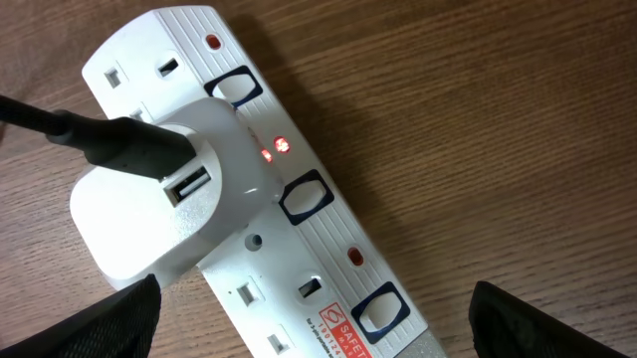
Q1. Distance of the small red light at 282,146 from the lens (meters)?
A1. 0.134 m.

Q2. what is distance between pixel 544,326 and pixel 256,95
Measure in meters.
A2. 0.121 m.

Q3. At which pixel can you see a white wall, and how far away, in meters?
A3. Not in view.

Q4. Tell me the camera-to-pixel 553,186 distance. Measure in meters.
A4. 0.140 m.

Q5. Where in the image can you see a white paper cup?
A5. Not visible.

